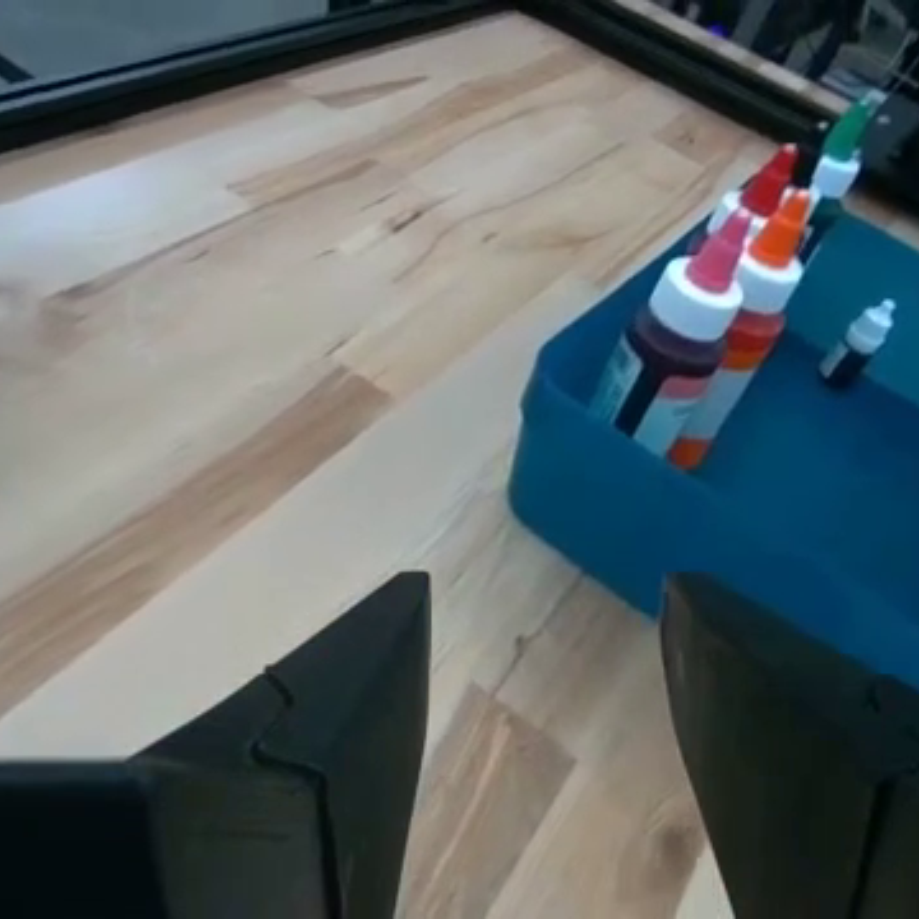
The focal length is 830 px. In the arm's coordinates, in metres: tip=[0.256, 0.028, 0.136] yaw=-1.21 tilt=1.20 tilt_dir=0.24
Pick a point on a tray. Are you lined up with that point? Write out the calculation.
Tray: at (884, 501)
Spot straight below the gripper: below the image
Error right in the image ≈ 0.219 m
Error up in the image ≈ 0.197 m
Image right, in the arm's axes = (cos(yaw), sin(yaw)) = (cos(-1.21), sin(-1.21)) = (0.353, -0.936)
Image up, in the arm's axes = (-sin(yaw), cos(yaw)) = (0.936, 0.353)
Move = error right × image right + error up × image up = 0.219 × (0.353, -0.936) + 0.197 × (0.936, 0.353) = (0.262, -0.135) m
Target = tip + move = (0.256, 0.028) + (0.262, -0.135) = (0.518, -0.107) m
Length of the move = √(0.262² + (-0.135)²) = 0.295 m
Lined up (within 0.02 m)? 0.295 ≥ 0.02, so no
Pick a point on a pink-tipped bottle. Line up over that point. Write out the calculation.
Pink-tipped bottle: at (667, 353)
Spot straight below the gripper: below the image
Error right in the image ≈ 0.069 m
Error up in the image ≈ 0.157 m
Image right, in the arm's axes = (cos(yaw), sin(yaw)) = (cos(-1.21), sin(-1.21)) = (0.353, -0.936)
Image up, in the arm's axes = (-sin(yaw), cos(yaw)) = (0.936, 0.353)
Move = error right × image right + error up × image up = 0.069 × (0.353, -0.936) + 0.157 × (0.936, 0.353) = (0.171, -0.009) m
Target = tip + move = (0.256, 0.028) + (0.171, -0.009) = (0.427, 0.019) m
Length of the move = √(0.171² + (-0.009)²) = 0.171 m
Lined up already (within 0.02 m)? 0.171 ≥ 0.02, so no
